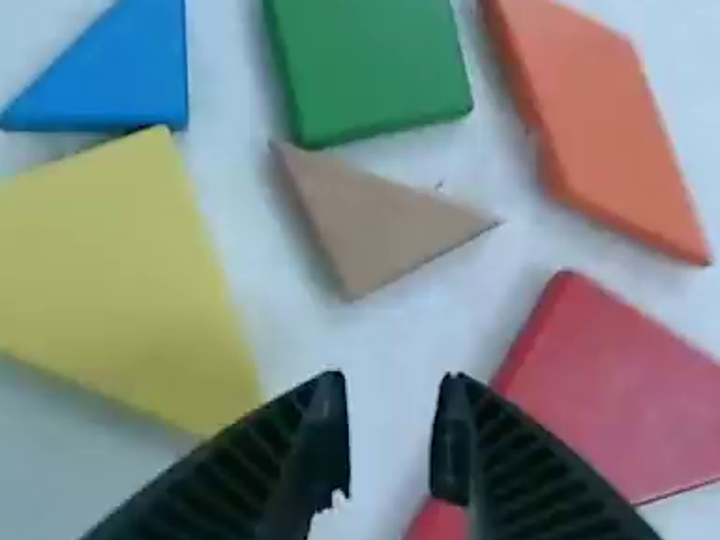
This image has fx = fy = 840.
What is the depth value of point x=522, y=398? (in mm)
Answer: 161mm.
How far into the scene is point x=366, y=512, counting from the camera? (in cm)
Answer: 16.4cm.
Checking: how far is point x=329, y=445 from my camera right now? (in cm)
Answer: 11.9cm.
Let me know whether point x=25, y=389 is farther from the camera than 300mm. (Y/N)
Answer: N.
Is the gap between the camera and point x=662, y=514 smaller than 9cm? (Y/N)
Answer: N.
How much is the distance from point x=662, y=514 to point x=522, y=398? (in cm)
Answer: 4.1cm.
